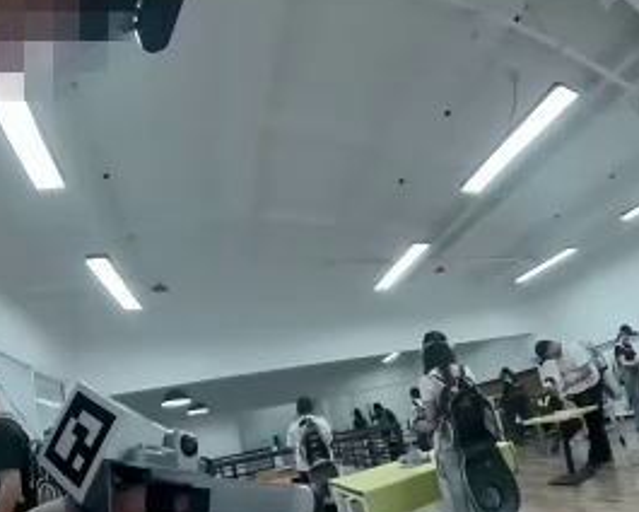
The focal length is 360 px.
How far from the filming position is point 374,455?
4.925 meters

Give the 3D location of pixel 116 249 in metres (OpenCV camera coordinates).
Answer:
(-2.463, -0.152, 4.453)

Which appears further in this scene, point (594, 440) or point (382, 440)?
point (382, 440)

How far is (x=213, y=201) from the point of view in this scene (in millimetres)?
4163

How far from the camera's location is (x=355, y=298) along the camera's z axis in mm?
5730

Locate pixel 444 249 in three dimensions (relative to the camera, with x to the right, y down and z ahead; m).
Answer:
(1.870, -0.140, 5.359)

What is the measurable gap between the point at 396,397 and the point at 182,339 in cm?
343.1

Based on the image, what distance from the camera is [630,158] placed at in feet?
11.583

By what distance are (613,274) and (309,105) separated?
17.114 ft

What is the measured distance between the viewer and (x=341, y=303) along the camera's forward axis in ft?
18.591

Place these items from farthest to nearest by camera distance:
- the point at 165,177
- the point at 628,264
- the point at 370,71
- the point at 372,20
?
the point at 628,264 → the point at 165,177 → the point at 370,71 → the point at 372,20

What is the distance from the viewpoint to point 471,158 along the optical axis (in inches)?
152.92

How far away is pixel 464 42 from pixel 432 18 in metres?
0.346

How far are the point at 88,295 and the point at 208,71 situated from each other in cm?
368.0

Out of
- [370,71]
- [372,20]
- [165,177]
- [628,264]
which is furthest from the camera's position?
[628,264]

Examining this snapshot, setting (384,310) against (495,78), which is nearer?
(495,78)

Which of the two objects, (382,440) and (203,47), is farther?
(382,440)

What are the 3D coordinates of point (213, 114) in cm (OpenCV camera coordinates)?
(-92.3, -121.6, 323.7)

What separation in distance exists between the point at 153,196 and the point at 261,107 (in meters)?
1.514

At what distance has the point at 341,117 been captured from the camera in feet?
11.171

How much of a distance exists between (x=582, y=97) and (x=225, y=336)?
515.6 cm

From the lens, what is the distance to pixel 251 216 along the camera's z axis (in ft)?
14.679

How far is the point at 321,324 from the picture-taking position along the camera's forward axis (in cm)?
549.7
